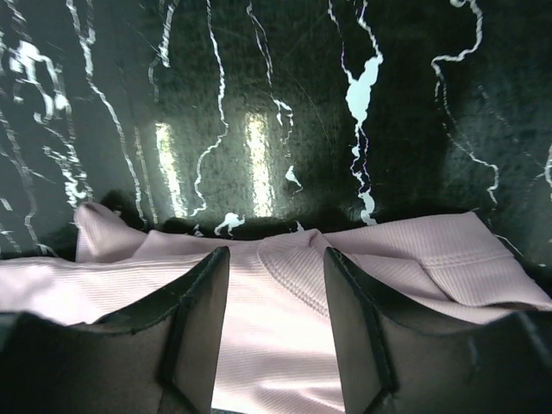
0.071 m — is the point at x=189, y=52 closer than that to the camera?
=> No
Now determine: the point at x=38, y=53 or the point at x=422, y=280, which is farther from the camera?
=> The point at x=38, y=53
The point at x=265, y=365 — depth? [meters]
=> 0.189 m
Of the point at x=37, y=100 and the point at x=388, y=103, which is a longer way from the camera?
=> The point at x=37, y=100
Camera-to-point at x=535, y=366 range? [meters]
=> 0.031 m
